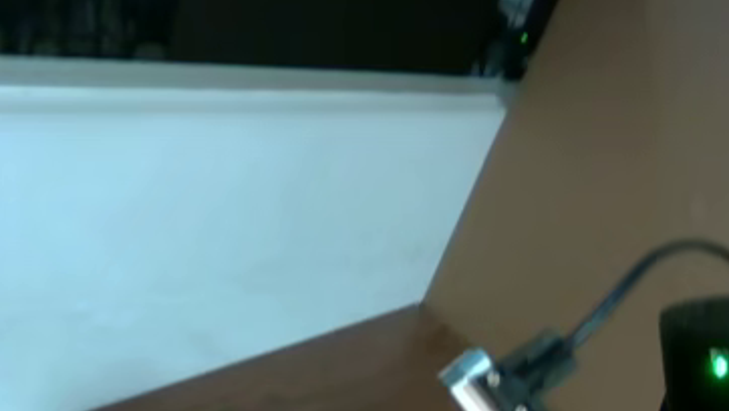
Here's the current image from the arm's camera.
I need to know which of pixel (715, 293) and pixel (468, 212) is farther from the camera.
pixel (468, 212)

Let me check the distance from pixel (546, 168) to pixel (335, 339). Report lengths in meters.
around 0.401 metres

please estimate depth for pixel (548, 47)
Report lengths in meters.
around 0.966 metres

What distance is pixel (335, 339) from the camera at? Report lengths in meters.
around 0.969 metres

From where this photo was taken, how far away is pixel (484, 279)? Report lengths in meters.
around 1.058 metres

